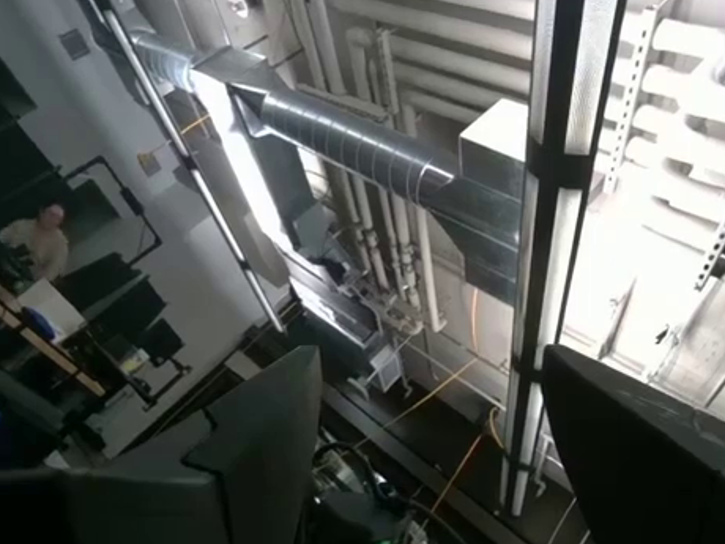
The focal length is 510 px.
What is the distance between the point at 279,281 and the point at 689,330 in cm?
342.7

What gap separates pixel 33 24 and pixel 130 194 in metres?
1.194

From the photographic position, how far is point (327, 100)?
3184mm

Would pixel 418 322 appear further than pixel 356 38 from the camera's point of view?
Yes

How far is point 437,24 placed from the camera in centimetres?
230.8

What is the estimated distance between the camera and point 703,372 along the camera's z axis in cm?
263.9

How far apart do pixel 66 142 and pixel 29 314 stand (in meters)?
1.229

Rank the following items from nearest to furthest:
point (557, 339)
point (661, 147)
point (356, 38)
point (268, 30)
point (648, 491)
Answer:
point (648, 491) → point (661, 147) → point (557, 339) → point (356, 38) → point (268, 30)

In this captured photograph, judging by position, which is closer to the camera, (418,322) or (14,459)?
(14,459)

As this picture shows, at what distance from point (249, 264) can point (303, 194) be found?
45.38 inches

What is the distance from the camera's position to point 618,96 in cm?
180.3

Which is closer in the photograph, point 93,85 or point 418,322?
point 93,85

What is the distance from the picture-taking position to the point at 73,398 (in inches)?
140.74

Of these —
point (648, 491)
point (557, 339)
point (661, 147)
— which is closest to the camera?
point (648, 491)

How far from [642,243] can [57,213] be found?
3640 mm

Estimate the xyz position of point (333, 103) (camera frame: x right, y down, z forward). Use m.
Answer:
(-0.175, -1.033, 3.157)

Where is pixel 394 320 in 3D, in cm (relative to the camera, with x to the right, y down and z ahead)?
(28.9, 43.1, 448.7)

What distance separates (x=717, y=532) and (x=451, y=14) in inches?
99.61

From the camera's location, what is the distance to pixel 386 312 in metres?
4.527

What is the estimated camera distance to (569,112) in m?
1.332

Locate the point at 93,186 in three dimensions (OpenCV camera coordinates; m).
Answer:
(-1.920, -0.608, 3.765)

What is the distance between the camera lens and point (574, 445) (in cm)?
8.8

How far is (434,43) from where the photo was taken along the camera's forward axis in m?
2.467
